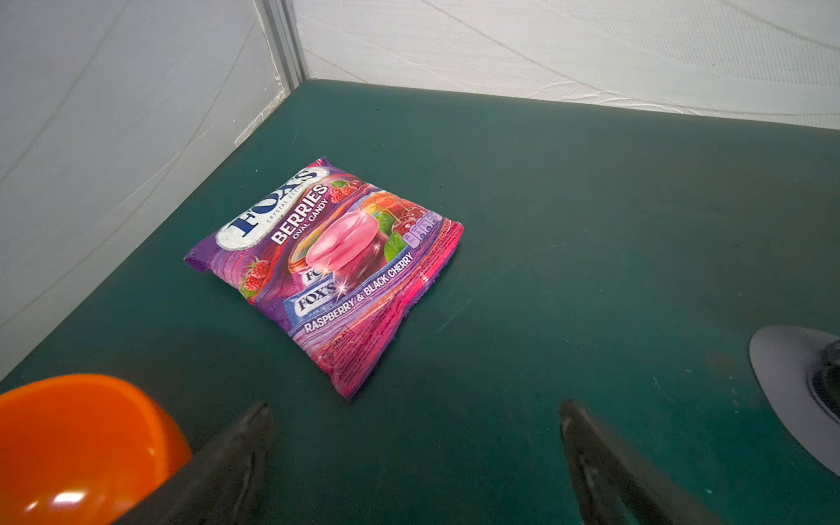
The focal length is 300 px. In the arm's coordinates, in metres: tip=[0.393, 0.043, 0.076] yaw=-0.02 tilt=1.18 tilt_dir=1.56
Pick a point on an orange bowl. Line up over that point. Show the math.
Orange bowl: pixel (77, 445)
Going straight down, the gripper lands at: (415, 459)
Gap right in the picture ≈ -0.137 m
Gap up in the picture ≈ 0.000 m
Picture right, in the arm's axes = (cos(yaw), sin(yaw)) = (cos(-0.02), sin(-0.02)) = (1.000, -0.020)
Picture up, in the arm's axes = (-sin(yaw), cos(yaw)) = (0.020, 1.000)
Move = gap right · picture right + gap up · picture up = -0.137 · (1.000, -0.020) + 0.000 · (0.020, 1.000) = (-0.137, 0.003) m
New position = tip + move = (0.393, 0.043) + (-0.137, 0.003) = (0.256, 0.046) m
Length of the move = √((-0.137)² + 0.003²) = 0.137 m
Already lined up (within 0.02 m)? 0.137 ≥ 0.02, so no
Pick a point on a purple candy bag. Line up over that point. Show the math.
Purple candy bag: pixel (327, 264)
Going straight down, the gripper lands at: (415, 459)
Gap right in the picture ≈ -0.055 m
Gap up in the picture ≈ 0.095 m
Picture right, in the arm's axes = (cos(yaw), sin(yaw)) = (cos(-0.02), sin(-0.02)) = (1.000, -0.020)
Picture up, in the arm's axes = (-sin(yaw), cos(yaw)) = (0.020, 1.000)
Move = gap right · picture right + gap up · picture up = -0.055 · (1.000, -0.020) + 0.095 · (0.020, 1.000) = (-0.053, 0.096) m
New position = tip + move = (0.393, 0.043) + (-0.053, 0.096) = (0.340, 0.139) m
Length of the move = √((-0.053)² + 0.096²) = 0.110 m
Already lined up (within 0.02 m)? 0.110 ≥ 0.02, so no
